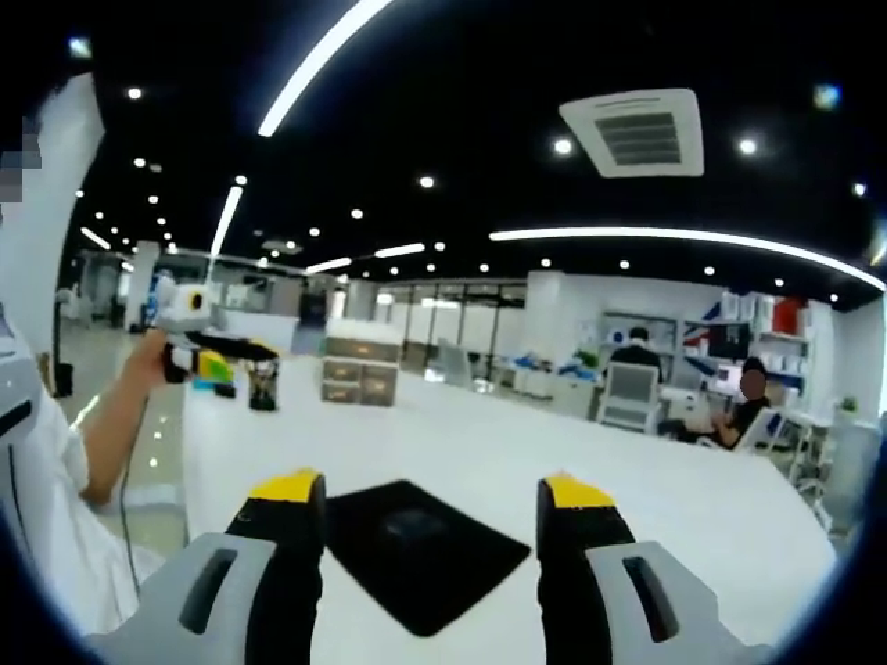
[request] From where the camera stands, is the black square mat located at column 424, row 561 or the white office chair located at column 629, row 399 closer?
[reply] black square mat
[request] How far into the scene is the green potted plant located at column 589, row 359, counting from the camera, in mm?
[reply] 2884
